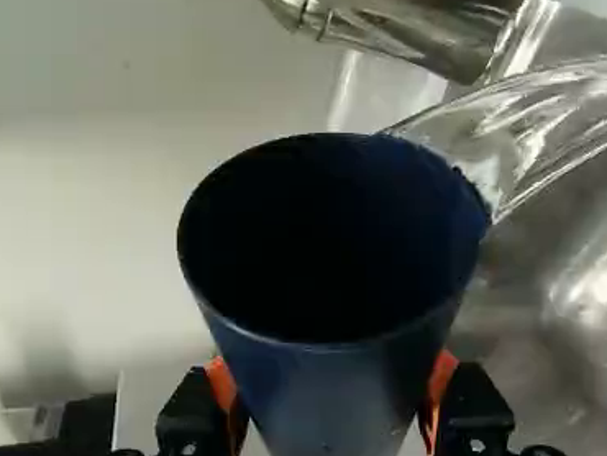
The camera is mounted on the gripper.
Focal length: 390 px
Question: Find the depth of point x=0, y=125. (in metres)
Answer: 0.411 metres.

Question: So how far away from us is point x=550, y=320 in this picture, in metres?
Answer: 0.455 metres, roughly.

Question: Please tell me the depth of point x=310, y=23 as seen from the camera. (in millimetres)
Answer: I'd say 309 millimetres.

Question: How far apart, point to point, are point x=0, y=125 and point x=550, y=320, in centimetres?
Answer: 63.3 centimetres or so.

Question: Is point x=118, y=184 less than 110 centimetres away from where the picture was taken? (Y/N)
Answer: Y

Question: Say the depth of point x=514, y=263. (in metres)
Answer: 0.442 metres from the camera.

